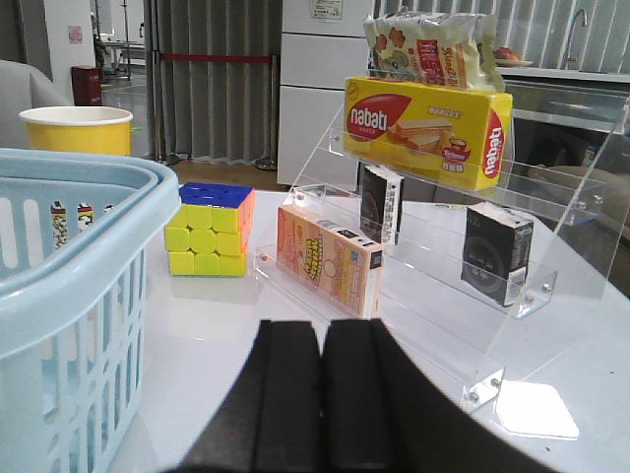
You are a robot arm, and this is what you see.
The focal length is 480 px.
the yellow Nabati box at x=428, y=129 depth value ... 19.5 inches
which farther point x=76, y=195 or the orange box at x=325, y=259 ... the orange box at x=325, y=259
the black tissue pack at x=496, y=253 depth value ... 15.5 inches
